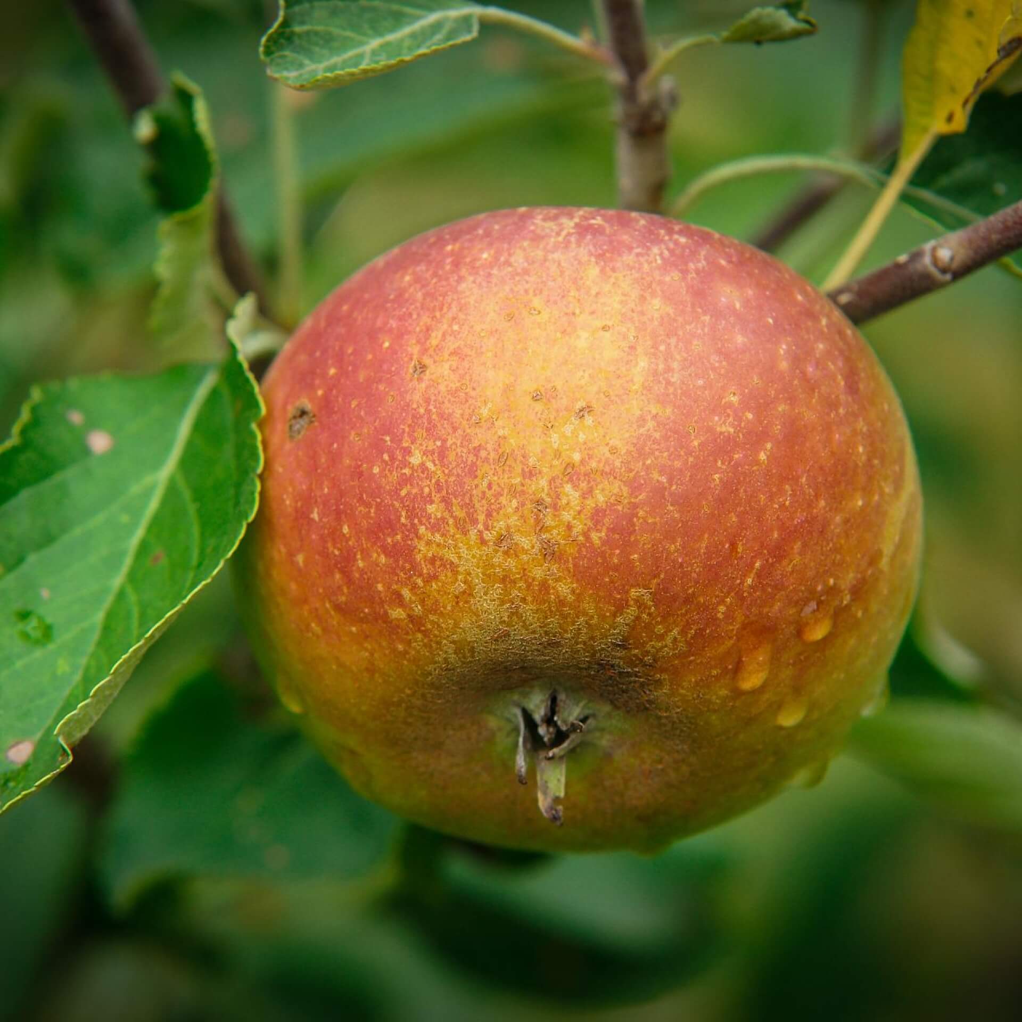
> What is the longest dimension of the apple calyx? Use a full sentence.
The estimated length of the apple calyx is 0.5 inches.
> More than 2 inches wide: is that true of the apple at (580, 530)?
yes
